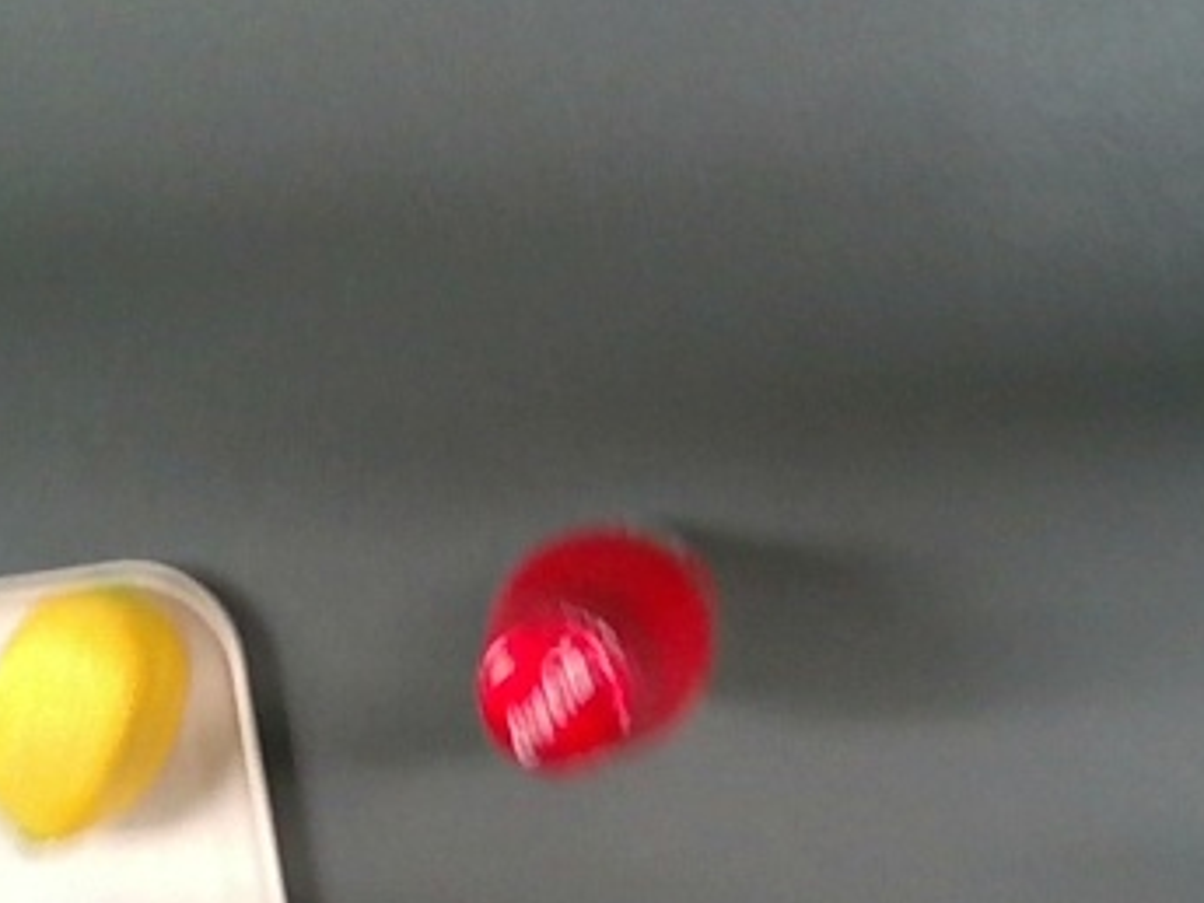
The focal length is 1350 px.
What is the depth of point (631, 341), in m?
0.400
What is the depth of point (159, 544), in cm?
41.5
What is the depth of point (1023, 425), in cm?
39.5
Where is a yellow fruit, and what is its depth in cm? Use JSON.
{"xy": [82, 708], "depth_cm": 36.7}
